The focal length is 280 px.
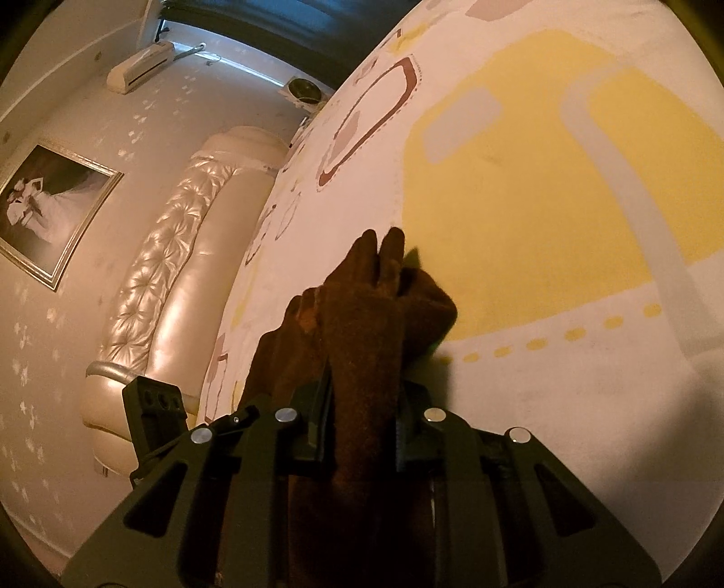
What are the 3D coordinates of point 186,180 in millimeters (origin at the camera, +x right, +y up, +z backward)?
(-986, 630, -1251)

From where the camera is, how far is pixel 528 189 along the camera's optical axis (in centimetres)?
9.4

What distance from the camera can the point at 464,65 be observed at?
0.557 feet

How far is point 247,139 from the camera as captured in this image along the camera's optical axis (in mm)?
1447

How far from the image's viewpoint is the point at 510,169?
10.5cm

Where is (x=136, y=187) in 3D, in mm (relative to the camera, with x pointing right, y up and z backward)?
(-1425, 660, -1240)

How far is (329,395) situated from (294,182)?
2.509 ft

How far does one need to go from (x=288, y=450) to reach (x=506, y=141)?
15.8cm

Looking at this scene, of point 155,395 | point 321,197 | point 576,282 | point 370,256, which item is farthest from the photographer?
point 321,197

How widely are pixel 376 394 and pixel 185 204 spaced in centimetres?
151.9

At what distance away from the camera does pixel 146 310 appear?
930 mm

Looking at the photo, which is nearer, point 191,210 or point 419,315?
point 419,315

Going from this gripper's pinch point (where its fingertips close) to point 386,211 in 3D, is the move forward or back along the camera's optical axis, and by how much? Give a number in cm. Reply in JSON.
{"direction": "forward", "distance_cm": 6.4}

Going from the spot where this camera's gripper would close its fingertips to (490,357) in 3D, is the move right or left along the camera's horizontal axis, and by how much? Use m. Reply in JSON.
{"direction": "right", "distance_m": 0.044}

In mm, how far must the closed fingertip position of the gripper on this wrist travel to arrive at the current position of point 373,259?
53

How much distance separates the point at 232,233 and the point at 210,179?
420mm

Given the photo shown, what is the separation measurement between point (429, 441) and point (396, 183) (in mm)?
178

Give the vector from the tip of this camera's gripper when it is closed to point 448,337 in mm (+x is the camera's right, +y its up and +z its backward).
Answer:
(34, 18, 20)

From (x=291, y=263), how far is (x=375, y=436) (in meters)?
0.326

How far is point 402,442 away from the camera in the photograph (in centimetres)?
6.8

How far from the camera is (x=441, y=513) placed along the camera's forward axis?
0.147 ft

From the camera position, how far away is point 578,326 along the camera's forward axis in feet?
0.211

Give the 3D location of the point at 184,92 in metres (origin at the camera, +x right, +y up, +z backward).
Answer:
(-1.592, 1.789, -1.624)

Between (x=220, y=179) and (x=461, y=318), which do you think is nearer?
(x=461, y=318)

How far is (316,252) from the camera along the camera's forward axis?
297 mm

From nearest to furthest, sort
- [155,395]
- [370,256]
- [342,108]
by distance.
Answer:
1. [370,256]
2. [155,395]
3. [342,108]
